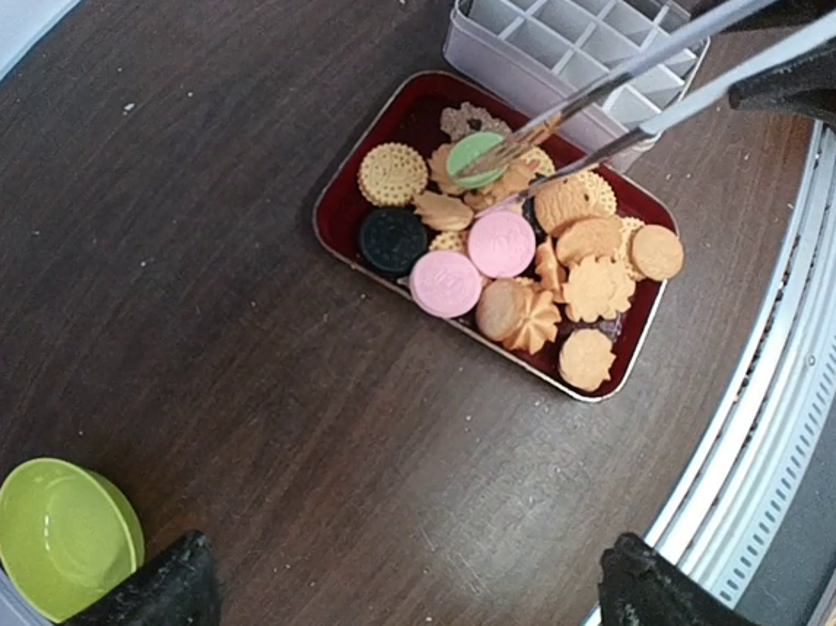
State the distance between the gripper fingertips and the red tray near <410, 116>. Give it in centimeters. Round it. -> It measures 32 cm.
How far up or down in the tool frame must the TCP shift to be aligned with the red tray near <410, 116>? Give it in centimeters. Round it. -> Go 8 cm up.
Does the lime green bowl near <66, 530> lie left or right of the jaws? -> Confirmed: left.
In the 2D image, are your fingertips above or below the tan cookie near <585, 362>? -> In the 2D image, the fingertips are below the tan cookie near <585, 362>.
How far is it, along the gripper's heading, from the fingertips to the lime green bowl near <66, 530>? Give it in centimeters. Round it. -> 11 cm or so.
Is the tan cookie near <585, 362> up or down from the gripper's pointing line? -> The gripper should go down.
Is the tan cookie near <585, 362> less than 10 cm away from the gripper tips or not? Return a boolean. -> false
